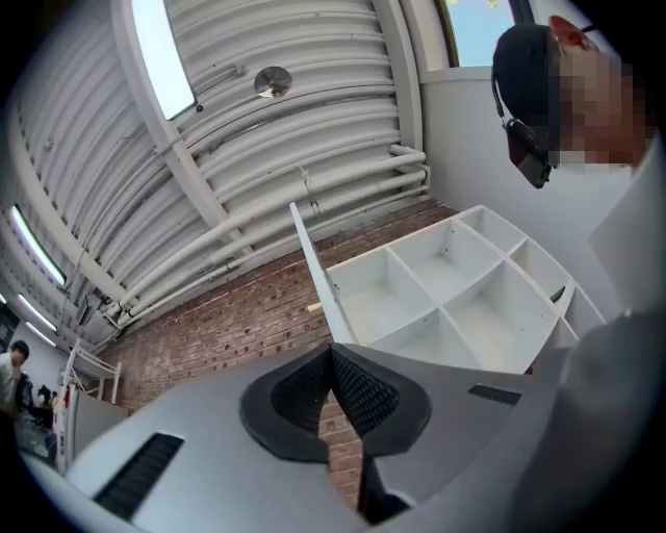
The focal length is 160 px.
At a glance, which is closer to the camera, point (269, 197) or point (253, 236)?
point (253, 236)

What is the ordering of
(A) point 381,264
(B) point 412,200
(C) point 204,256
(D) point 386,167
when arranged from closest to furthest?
(A) point 381,264 → (D) point 386,167 → (C) point 204,256 → (B) point 412,200

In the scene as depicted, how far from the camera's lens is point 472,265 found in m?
0.616

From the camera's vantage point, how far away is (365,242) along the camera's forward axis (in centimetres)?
116.1

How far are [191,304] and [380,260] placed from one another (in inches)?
65.62

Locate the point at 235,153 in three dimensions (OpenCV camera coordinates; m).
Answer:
(-0.748, -0.901, 0.964)

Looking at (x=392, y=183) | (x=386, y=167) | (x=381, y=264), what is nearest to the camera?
(x=381, y=264)

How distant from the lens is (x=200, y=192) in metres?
0.898

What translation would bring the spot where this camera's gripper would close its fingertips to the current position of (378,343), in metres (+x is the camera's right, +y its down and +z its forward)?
(0.128, 0.162, 0.301)

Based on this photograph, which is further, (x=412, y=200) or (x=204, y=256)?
(x=412, y=200)

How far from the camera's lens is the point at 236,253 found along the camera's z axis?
1.211 metres

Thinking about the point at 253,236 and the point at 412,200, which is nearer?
the point at 253,236

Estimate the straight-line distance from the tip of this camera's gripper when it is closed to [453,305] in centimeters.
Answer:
58.9

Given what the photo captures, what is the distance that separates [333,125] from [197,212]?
139.9 centimetres

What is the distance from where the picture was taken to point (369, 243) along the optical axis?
1.140 m

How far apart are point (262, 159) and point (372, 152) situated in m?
0.990

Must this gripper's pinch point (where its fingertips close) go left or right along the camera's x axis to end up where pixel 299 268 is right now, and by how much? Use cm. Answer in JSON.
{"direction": "left", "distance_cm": 24.1}

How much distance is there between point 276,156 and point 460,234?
1398 millimetres

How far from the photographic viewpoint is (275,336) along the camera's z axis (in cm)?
81.9

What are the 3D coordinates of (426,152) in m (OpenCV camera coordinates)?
(0.904, -1.091, 1.152)

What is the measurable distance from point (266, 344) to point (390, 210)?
1.445m

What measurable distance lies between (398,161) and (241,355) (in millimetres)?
1664

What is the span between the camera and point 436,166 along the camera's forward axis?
1126mm

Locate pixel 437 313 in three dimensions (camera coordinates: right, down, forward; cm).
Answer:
(33.1, 14.4, 42.0)

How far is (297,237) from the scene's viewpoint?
1.196 meters

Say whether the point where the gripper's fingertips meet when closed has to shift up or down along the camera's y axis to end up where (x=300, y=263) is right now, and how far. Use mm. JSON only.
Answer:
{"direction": "up", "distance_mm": 81}

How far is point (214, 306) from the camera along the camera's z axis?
43.19 inches
